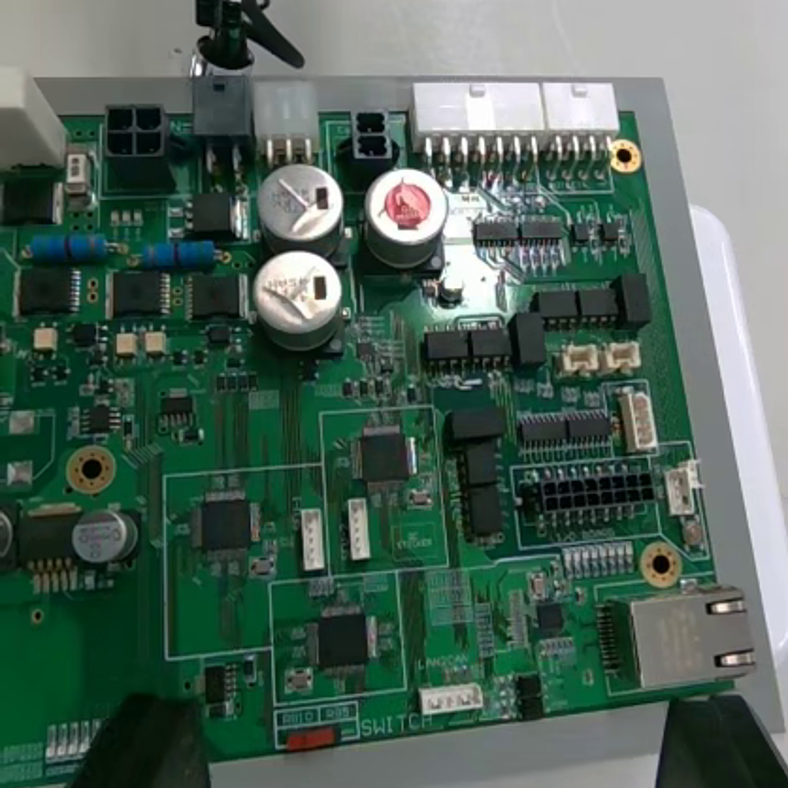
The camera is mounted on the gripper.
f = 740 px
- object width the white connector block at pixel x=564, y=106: 1.8 cm.
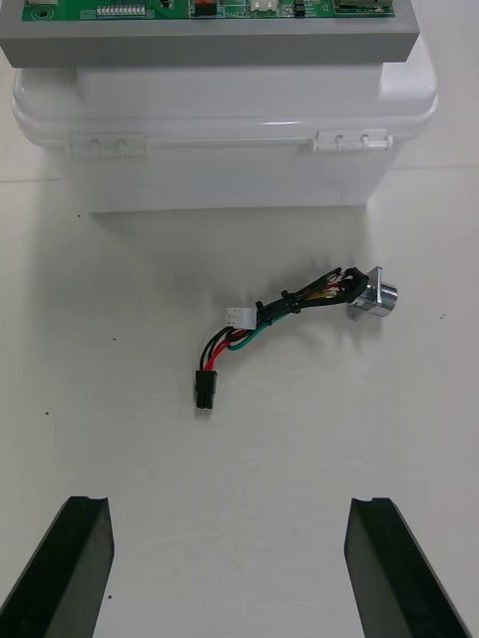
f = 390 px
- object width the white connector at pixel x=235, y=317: 1.3 cm.
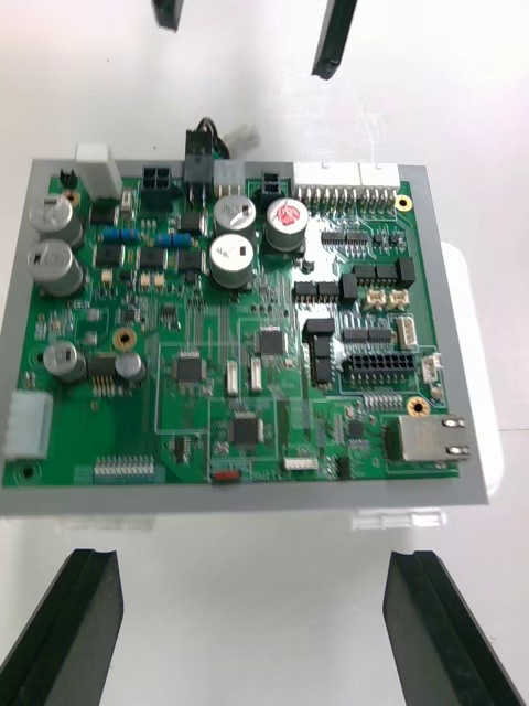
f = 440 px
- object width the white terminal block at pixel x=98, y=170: 1.7 cm.
